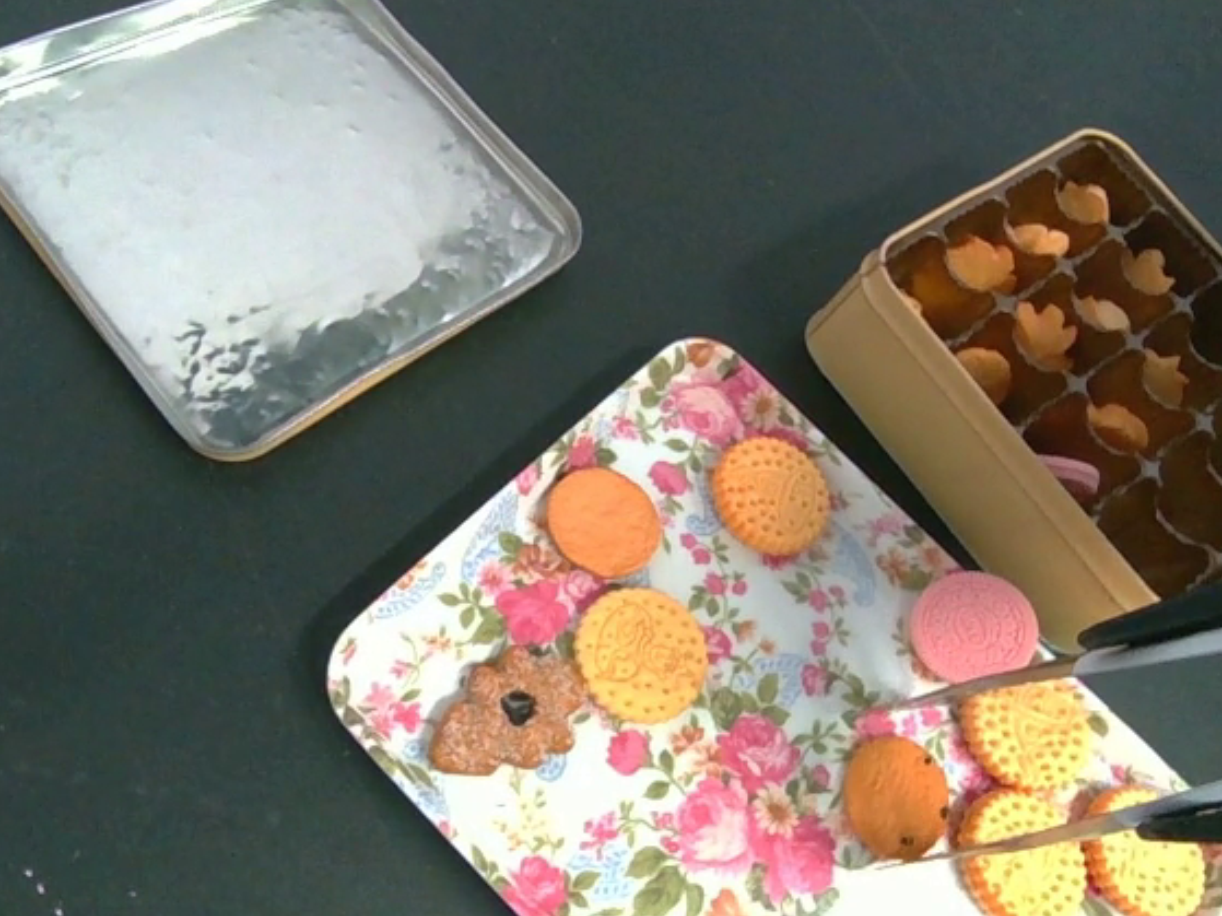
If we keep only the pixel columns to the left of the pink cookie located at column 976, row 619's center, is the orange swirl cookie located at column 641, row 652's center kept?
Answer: Yes
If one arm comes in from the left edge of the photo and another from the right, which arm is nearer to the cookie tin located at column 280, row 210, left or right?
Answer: Left
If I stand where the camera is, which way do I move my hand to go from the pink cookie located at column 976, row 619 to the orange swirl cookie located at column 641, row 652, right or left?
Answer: Left
